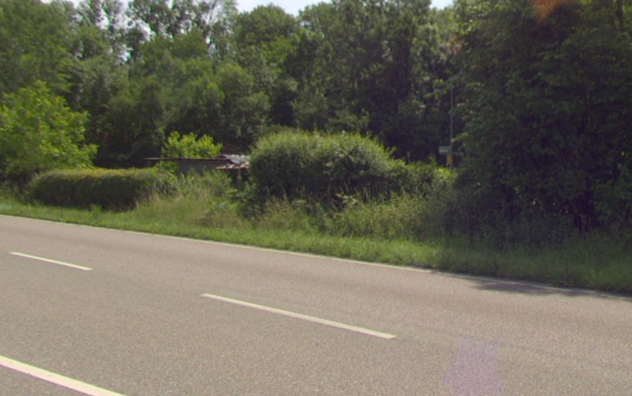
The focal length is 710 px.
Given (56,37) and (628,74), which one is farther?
(56,37)

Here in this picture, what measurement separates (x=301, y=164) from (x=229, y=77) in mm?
52862

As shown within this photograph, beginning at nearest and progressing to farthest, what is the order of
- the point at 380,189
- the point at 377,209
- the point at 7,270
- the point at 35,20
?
1. the point at 7,270
2. the point at 377,209
3. the point at 380,189
4. the point at 35,20

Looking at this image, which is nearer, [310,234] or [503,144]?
[503,144]

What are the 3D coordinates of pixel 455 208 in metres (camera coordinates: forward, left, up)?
(13.63, -2.71, -0.20)

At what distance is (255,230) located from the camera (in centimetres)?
1688

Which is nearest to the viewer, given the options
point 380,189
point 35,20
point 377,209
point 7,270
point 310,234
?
point 7,270

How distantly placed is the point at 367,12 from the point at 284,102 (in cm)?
1274

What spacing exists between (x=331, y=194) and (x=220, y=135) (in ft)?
176

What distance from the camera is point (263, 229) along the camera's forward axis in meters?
16.2

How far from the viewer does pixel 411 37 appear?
62933 millimetres

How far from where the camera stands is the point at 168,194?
78.9 ft

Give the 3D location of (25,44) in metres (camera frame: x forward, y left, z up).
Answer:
(62.80, 23.62, 12.46)

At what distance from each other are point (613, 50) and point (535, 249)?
386 centimetres

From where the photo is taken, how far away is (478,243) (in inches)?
465

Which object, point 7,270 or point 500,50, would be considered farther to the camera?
point 500,50

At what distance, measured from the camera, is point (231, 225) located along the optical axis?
18.4 m

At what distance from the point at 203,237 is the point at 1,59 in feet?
178

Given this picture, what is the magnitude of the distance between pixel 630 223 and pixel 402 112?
49.5m

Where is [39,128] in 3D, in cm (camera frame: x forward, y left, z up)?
(3583, 1273, 326)

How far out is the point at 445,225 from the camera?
13350 millimetres

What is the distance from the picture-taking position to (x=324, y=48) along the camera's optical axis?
254ft

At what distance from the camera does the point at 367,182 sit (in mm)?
16471
